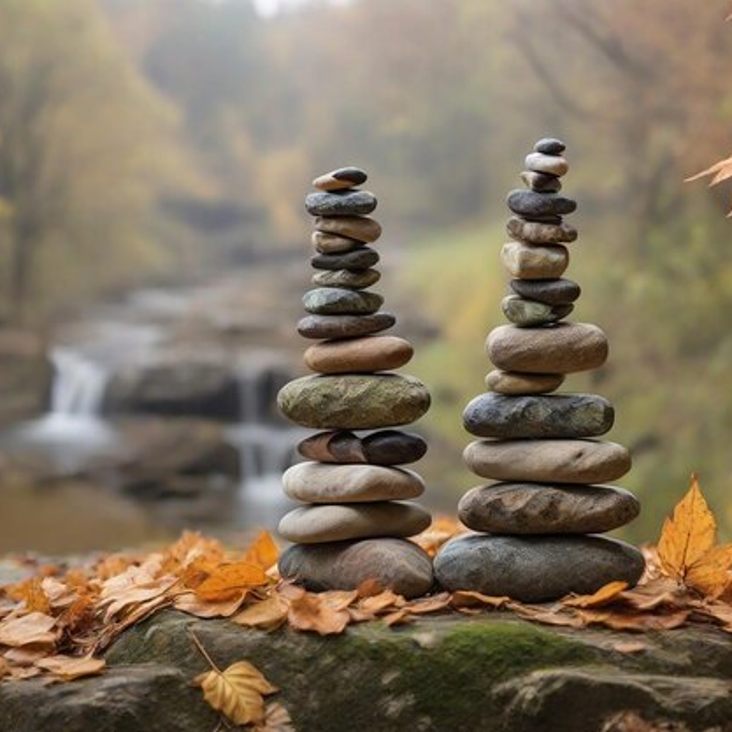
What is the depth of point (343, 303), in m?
3.738
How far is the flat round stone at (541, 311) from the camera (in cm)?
366.4
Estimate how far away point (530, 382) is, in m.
3.648
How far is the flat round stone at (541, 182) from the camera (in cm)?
363.9
